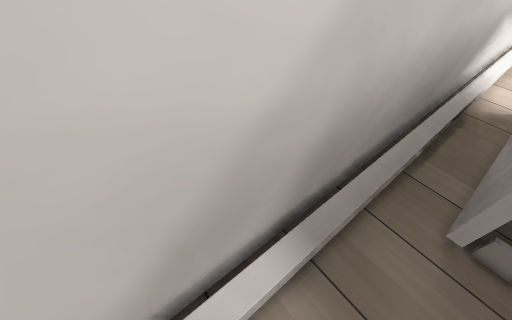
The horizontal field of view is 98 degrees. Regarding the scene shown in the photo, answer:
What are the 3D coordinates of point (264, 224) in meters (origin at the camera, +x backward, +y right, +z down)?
(-0.485, 0.018, 0.140)

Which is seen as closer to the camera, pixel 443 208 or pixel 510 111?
pixel 443 208

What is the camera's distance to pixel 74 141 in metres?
0.144

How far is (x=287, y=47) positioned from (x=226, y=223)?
0.877 ft

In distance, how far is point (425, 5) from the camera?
0.351 m

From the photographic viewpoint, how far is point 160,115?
0.562 feet

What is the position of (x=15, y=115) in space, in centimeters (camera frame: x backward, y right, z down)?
(-11.8, -12.7, -2.3)

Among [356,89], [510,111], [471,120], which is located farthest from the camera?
[510,111]

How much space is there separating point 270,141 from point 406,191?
2.092 feet

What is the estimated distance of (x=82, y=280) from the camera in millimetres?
225

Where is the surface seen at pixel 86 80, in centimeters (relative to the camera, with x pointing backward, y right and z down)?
(-12.8, -9.7, -4.6)

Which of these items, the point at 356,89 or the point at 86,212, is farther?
the point at 356,89

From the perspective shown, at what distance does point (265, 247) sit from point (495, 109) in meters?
1.335

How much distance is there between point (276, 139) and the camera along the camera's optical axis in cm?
30.3

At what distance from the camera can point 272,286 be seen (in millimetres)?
421

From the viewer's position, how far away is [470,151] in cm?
86.5

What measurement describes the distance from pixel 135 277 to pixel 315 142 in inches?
13.15

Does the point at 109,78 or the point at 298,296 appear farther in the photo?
the point at 298,296

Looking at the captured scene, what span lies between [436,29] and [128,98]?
0.579m

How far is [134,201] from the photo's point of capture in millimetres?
207

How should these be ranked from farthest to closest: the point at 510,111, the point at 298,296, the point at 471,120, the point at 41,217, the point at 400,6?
the point at 510,111, the point at 471,120, the point at 298,296, the point at 400,6, the point at 41,217

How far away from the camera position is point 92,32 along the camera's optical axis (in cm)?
11.8

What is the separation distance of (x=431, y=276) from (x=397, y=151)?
345mm
